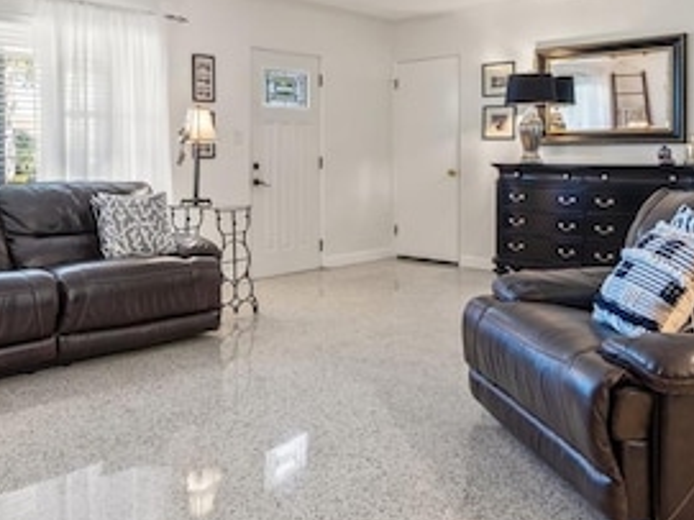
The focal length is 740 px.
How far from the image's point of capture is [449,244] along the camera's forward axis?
6994 mm

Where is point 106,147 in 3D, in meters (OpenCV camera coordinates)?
(-1.61, -0.75, 4.70)

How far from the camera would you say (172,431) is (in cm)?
285

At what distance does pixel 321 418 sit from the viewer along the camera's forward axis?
304 cm

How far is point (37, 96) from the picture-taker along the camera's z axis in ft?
14.3

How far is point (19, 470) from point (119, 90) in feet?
9.70

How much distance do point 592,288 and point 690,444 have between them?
3.04 ft

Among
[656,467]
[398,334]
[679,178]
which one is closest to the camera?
[656,467]

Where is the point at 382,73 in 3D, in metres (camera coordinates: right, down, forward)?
(0.32, -1.82, 7.11)

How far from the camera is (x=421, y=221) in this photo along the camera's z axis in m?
7.16

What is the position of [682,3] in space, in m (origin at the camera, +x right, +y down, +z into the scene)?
(2.39, -1.89, 5.61)

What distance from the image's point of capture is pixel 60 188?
4136 millimetres

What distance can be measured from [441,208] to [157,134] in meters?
2.98

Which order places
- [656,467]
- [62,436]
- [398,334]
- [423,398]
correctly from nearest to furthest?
[656,467] → [62,436] → [423,398] → [398,334]

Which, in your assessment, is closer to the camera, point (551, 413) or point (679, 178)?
point (551, 413)

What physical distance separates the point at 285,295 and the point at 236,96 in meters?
1.62

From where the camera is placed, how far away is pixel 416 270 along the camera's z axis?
6679 millimetres

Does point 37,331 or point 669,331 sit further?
point 37,331

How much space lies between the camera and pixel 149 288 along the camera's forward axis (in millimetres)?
3809

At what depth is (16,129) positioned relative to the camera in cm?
431

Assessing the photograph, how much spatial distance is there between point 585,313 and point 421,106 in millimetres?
4496

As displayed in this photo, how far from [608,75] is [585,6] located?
1.96 feet

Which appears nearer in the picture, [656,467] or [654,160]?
[656,467]
